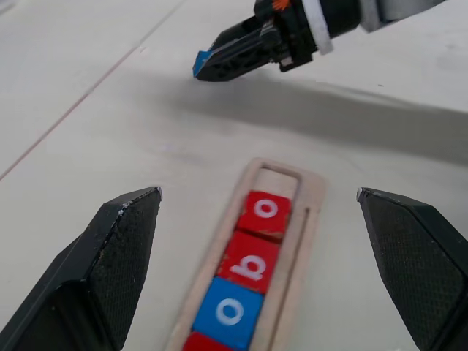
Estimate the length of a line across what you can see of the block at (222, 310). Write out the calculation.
Real size: about 3.1 cm
Edge pixels: (202, 302), (254, 325)
Size in pixels = sqrt((254 - 202)^2 + (325 - 302)^2) = 57 px
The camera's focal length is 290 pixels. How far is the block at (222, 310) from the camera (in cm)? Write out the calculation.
Distance from the camera = focal length * real size / size in pixels = 290 * 3.1 / 57 = 15.8 cm
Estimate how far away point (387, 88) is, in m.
0.286
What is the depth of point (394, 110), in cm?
26.7
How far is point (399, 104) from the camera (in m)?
0.272
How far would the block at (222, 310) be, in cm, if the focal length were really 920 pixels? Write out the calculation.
Distance from the camera = focal length * real size / size in pixels = 920 * 3.1 / 57 = 50.0 cm
